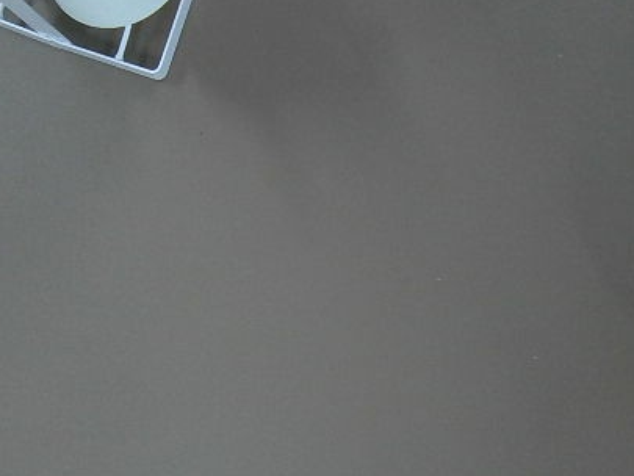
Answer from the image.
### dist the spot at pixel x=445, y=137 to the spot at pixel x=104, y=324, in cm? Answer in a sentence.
The distance of the spot at pixel x=445, y=137 from the spot at pixel x=104, y=324 is about 22.5 cm.

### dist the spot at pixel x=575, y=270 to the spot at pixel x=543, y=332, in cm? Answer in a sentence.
The distance of the spot at pixel x=575, y=270 from the spot at pixel x=543, y=332 is about 3.9 cm.

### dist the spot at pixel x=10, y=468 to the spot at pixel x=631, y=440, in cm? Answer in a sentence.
The distance of the spot at pixel x=10, y=468 from the spot at pixel x=631, y=440 is about 35.7 cm.

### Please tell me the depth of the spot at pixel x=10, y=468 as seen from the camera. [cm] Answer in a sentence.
Relative to the camera, the spot at pixel x=10, y=468 sits at a depth of 41.6 cm.

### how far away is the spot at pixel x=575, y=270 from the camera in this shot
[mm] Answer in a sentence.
From where the picture was taken, the spot at pixel x=575, y=270 is about 413 mm away.

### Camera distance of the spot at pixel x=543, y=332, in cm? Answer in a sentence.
The range from the camera to the spot at pixel x=543, y=332 is 41.2 cm.

